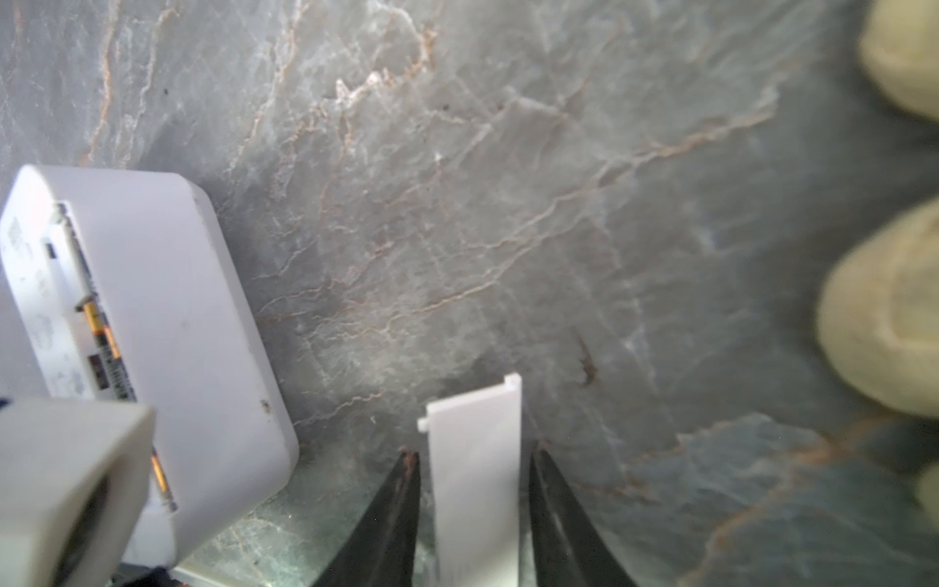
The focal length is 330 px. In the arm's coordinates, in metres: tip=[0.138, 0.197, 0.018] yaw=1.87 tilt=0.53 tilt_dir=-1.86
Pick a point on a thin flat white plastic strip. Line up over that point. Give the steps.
Thin flat white plastic strip: at (475, 484)
Spot straight below the gripper: (474, 473)
Offset right in the image ≈ 0.002 m
Offset up in the image ≈ 0.000 m
Image right, in the arm's axes = (cos(yaw), sin(yaw)) = (cos(1.87), sin(1.87)) = (-0.295, 0.956)
Image up, in the arm's axes = (-sin(yaw), cos(yaw)) = (-0.956, -0.295)
Move = offset right × image right + offset up × image up = 0.002 × (-0.295, 0.956) + 0.000 × (-0.956, -0.295) = (-0.001, 0.002) m
New position = tip + move = (0.138, 0.197) + (-0.001, 0.002) = (0.137, 0.199) m
Distance to move = √((-0.001)² + 0.002²) = 0.002 m
Already lined up (within 0.02 m)? 0.002 < 0.02, so yes
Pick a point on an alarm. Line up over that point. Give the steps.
Alarm: at (153, 316)
Spot straight below the gripper: (474, 473)
Offset right in the image ≈ -0.110 m
Offset up in the image ≈ 0.036 m
Image right, in the arm's axes = (cos(yaw), sin(yaw)) = (cos(1.87), sin(1.87)) = (-0.295, 0.956)
Image up, in the arm's axes = (-sin(yaw), cos(yaw)) = (-0.956, -0.295)
Move = offset right × image right + offset up × image up = -0.110 × (-0.295, 0.956) + 0.036 × (-0.956, -0.295) = (-0.002, -0.116) m
New position = tip + move = (0.138, 0.197) + (-0.002, -0.116) = (0.136, 0.081) m
Distance to move = √((-0.002)² + (-0.116)²) = 0.116 m
Already lined up (within 0.02 m)? 0.116 ≥ 0.02, so no
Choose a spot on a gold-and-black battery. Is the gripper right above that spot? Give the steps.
Gold-and-black battery: at (100, 331)
Spot straight below the gripper: (474, 473)
Offset right in the image ≈ -0.113 m
Offset up in the image ≈ 0.033 m
Image right, in the arm's axes = (cos(yaw), sin(yaw)) = (cos(1.87), sin(1.87)) = (-0.295, 0.956)
Image up, in the arm's axes = (-sin(yaw), cos(yaw)) = (-0.956, -0.295)
Move = offset right × image right + offset up × image up = -0.113 × (-0.295, 0.956) + 0.033 × (-0.956, -0.295) = (0.002, -0.118) m
New position = tip + move = (0.138, 0.197) + (0.002, -0.118) = (0.140, 0.079) m
Distance to move = √(0.002² + (-0.118)²) = 0.118 m
Lined up (within 0.02 m)? 0.118 ≥ 0.02, so no
